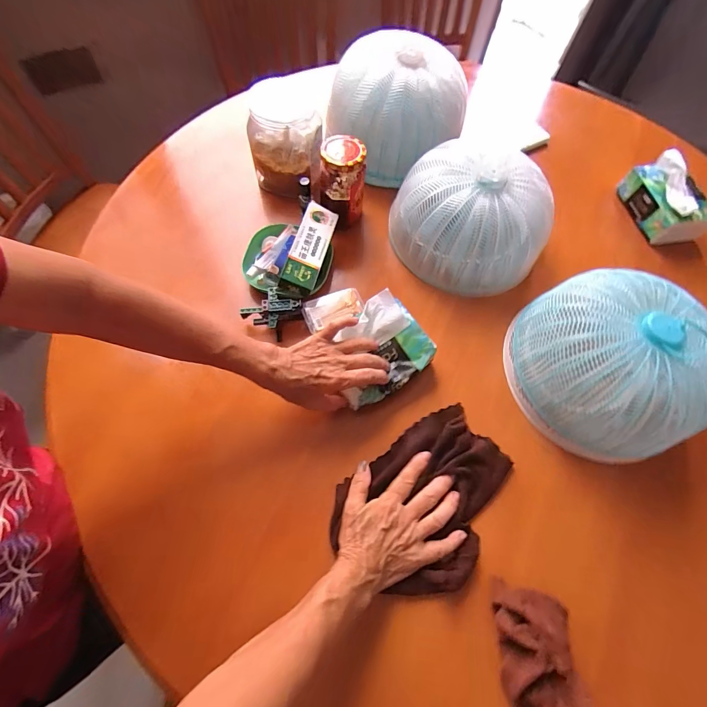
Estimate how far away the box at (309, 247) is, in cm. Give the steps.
Edges: (323, 206), (295, 285)
Physical size ~ 12.2 cm
Size in pixels = sqrt((323 - 295)**2 + (285 - 206)**2) = 84 px
Focal length ~ 370 px
Distance = focal length * physical size / size in pixels = 370 * 12.2 / 84 = 53.7 cm
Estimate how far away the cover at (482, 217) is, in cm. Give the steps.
Edges: (388, 217), (553, 217)
Physical size ~ 24.9 cm
Size in pixels = 553 - 388 = 165 px
Distance = focal length * physical size / size in pixels = 370 * 24.9 / 165 = 55.8 cm
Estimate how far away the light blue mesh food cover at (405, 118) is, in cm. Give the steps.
Edges: (396, 29), (396, 188)
Physical size ~ 26.7 cm
Size in pixels = 188 - 29 = 159 px
Distance = focal length * physical size / size in pixels = 370 * 26.7 / 159 = 62.1 cm
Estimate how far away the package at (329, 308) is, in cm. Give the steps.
Edges: (304, 319), (362, 300)
Physical size ~ 8.6 cm
Size in pixels = sqrt((362 - 304)**2 + (319 - 300)**2) = 61 px
Distance = focal length * physical size / size in pixels = 370 * 8.6 / 61 = 52.2 cm
